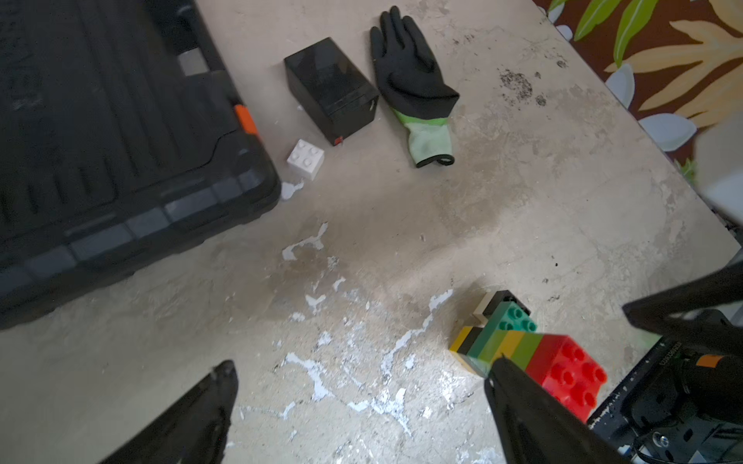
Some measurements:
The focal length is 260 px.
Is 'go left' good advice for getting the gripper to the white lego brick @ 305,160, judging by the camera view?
yes
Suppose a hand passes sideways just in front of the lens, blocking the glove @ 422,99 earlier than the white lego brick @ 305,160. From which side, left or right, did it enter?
right
